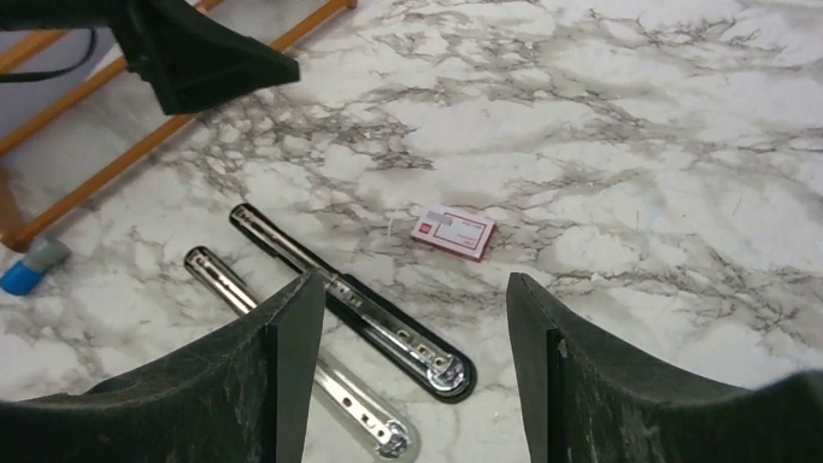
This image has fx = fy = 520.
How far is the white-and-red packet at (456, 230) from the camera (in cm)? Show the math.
True size ≈ 6.8 cm
Opposite edges: (419, 218), (487, 241)
Apparent size = √((487 − 419)² + (241 − 218)²) = 72 px
Distance from the camera = focal length × true size / apparent size = 520 × 6.8 / 72 = 49.1 cm
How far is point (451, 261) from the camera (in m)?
0.473
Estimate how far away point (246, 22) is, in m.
0.701
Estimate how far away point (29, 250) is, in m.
0.573
